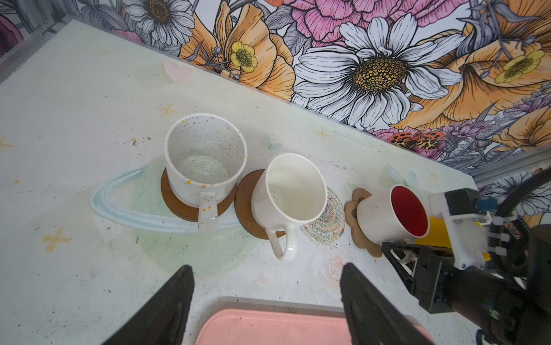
Query: Depth to the red-inside cup at (390, 215), please.
1. 84.0 centimeters 2. 18.7 centimeters 3. 30.8 centimeters 4. 50.9 centimeters
Result: 3.
Query: i need the depth for the tray at (268, 328)
1. 25.1 centimeters 2. 13.0 centimeters
Result: 1.
Query: What's the biggest dimension of the red-inside cup at (390, 215)?
1. 11.3 centimeters 2. 5.8 centimeters 3. 3.0 centimeters
Result: 1.
Query: Could you estimate how far the paw coaster at (362, 231) is from the camera?
1. 20.5 centimeters 2. 36.7 centimeters
Result: 2.
